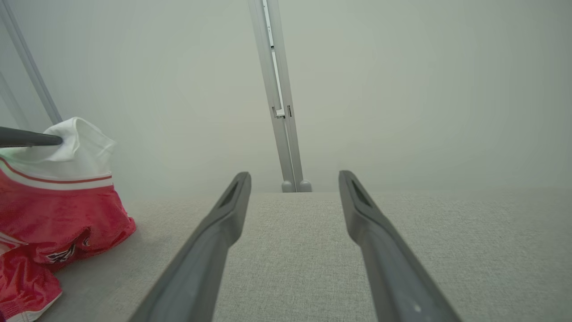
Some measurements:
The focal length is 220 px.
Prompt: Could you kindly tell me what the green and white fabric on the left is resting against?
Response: The fabric is red and white, not green

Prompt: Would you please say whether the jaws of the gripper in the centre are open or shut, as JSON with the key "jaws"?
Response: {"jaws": "open"}

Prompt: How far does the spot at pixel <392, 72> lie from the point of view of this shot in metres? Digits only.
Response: 0.579

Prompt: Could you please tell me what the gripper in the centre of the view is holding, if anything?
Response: Nothing

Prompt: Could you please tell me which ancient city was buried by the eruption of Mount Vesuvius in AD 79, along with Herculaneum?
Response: Pompeii

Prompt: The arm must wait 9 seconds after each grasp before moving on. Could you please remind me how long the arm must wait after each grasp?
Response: 9 seconds

